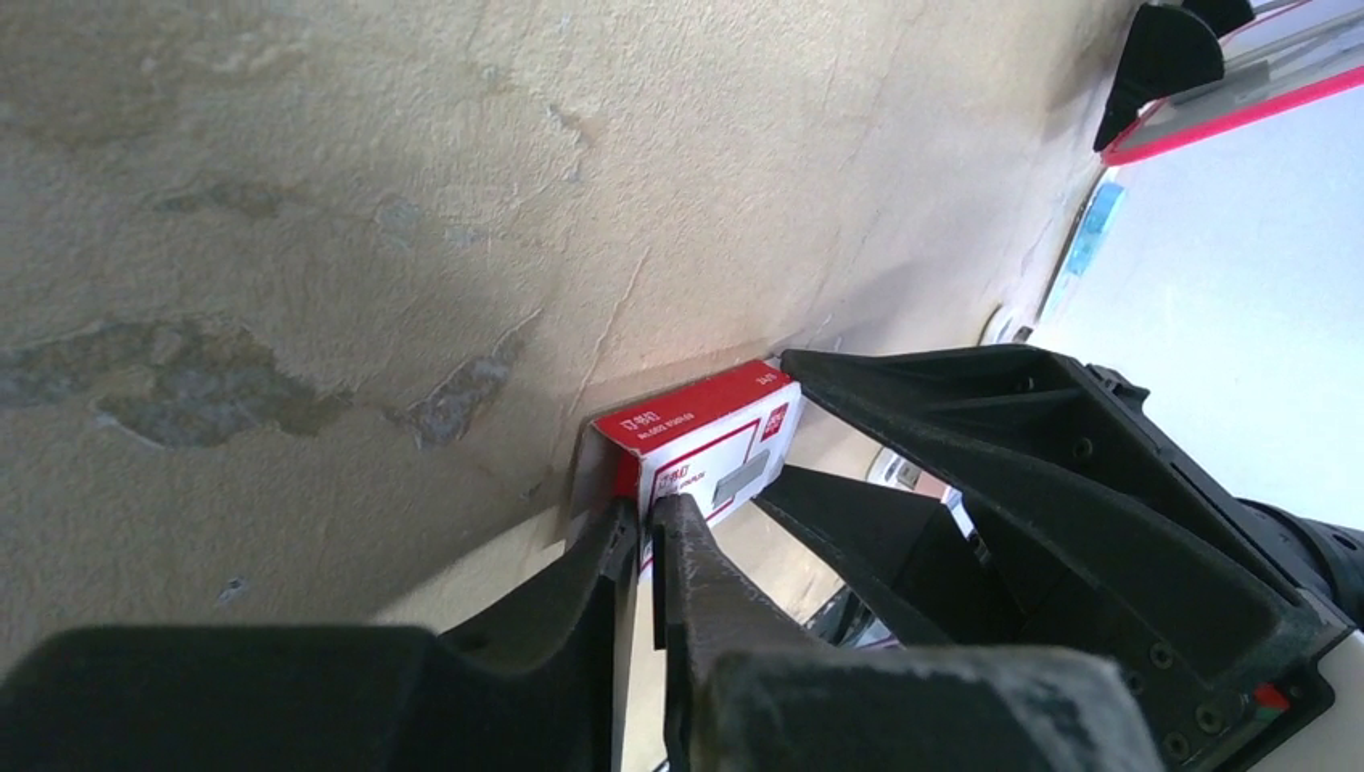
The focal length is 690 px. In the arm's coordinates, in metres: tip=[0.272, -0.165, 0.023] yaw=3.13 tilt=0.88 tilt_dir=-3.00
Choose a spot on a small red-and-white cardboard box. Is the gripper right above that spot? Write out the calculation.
Small red-and-white cardboard box: pixel (698, 441)
Going straight down, the gripper lands at: (600, 471)
Error right in the picture ≈ 0.016 m
Error up in the picture ≈ 0.008 m
Picture right, in the arm's axes = (cos(yaw), sin(yaw)) = (cos(3.13), sin(3.13)) = (-1.000, 0.012)
Picture up, in the arm's axes = (-sin(yaw), cos(yaw)) = (-0.012, -1.000)
Move = error right × picture right + error up × picture up = 0.016 × (-1.000, 0.012) + 0.008 × (-0.012, -1.000) = (-0.016, -0.008) m
New position = tip + move = (0.272, -0.165) + (-0.016, -0.008) = (0.256, -0.173) m
Distance to move = √((-0.016)² + (-0.008)²) = 0.018 m
Lined up (within 0.02 m)? 0.018 < 0.02, so yes
